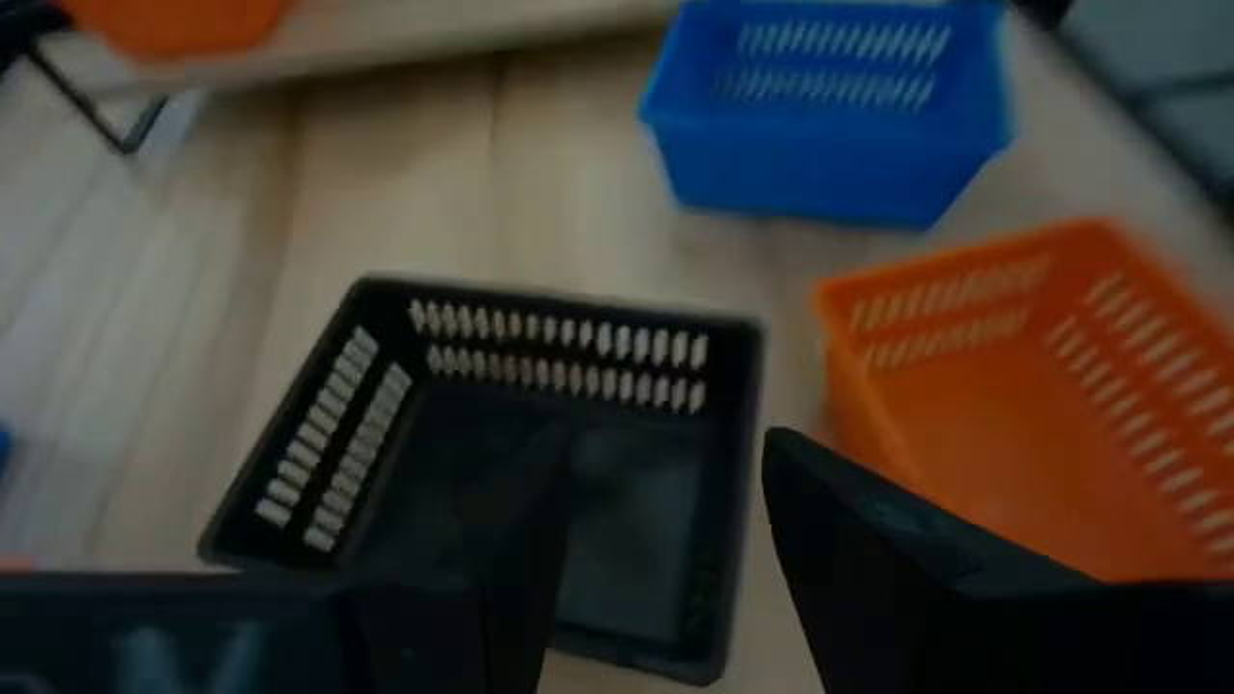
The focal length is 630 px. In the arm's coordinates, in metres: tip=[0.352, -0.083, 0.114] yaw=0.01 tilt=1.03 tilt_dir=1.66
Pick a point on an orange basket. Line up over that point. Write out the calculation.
Orange basket: at (1030, 363)
Where the gripper would land: (697, 626)
Error right in the picture ~ 0.140 m
Error up in the picture ~ 0.099 m
Picture right, in the arm's axes = (cos(yaw), sin(yaw)) = (cos(0.01), sin(0.01)) = (1.000, 0.010)
Picture up, in the arm's axes = (-sin(yaw), cos(yaw)) = (-0.010, 1.000)
Move = error right * picture right + error up * picture up = 0.140 * (1.000, 0.010) + 0.099 * (-0.010, 1.000) = (0.139, 0.100) m
Goal = tip + move = (0.352, -0.083) + (0.139, 0.100) = (0.491, 0.017) m
Distance to move = sqrt(0.139**2 + 0.100**2) = 0.171 m
Already lined up (within 0.02 m)? 0.171 >= 0.02, so no
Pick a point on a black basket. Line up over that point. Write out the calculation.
Black basket: at (448, 369)
Where the gripper would land: (697, 626)
Error right in the picture ~ -0.097 m
Error up in the picture ~ 0.106 m
Picture right, in the arm's axes = (cos(yaw), sin(yaw)) = (cos(0.01), sin(0.01)) = (1.000, 0.010)
Picture up, in the arm's axes = (-sin(yaw), cos(yaw)) = (-0.010, 1.000)
Move = error right * picture right + error up * picture up = -0.097 * (1.000, 0.010) + 0.106 * (-0.010, 1.000) = (-0.098, 0.105) m
Goal = tip + move = (0.352, -0.083) + (-0.098, 0.105) = (0.254, 0.022) m
Distance to move = sqrt((-0.098)**2 + 0.105**2) = 0.144 m
Already lined up (within 0.02 m)? 0.144 >= 0.02, so no
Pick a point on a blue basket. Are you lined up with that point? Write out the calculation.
Blue basket: at (824, 106)
Where the gripper would land: (697, 626)
Error right in the picture ~ 0.092 m
Error up in the picture ~ 0.276 m
Picture right, in the arm's axes = (cos(yaw), sin(yaw)) = (cos(0.01), sin(0.01)) = (1.000, 0.010)
Picture up, in the arm's axes = (-sin(yaw), cos(yaw)) = (-0.010, 1.000)
Move = error right * picture right + error up * picture up = 0.092 * (1.000, 0.010) + 0.276 * (-0.010, 1.000) = (0.089, 0.277) m
Goal = tip + move = (0.352, -0.083) + (0.089, 0.277) = (0.441, 0.194) m
Distance to move = sqrt(0.089**2 + 0.277**2) = 0.291 m
Lined up (within 0.02 m)? 0.291 >= 0.02, so no
